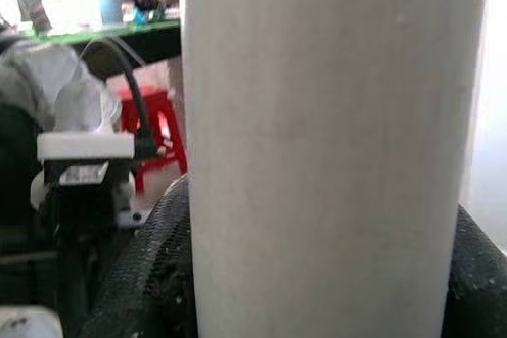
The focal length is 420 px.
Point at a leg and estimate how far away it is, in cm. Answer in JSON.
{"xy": [336, 123], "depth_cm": 4.9}
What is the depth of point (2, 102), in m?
0.307
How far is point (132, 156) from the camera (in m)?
0.203
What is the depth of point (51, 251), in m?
0.225
